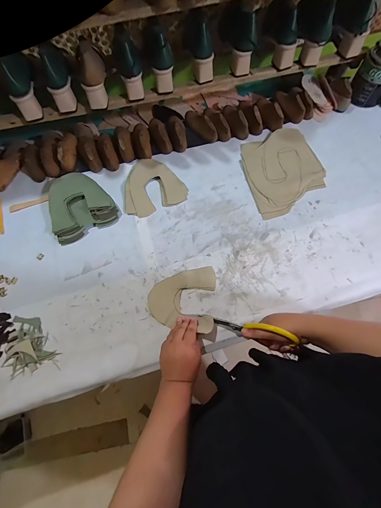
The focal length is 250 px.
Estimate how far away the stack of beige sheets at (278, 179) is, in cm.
71.2
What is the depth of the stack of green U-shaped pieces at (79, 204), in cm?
67.1
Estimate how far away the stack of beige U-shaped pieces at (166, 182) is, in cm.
70.1
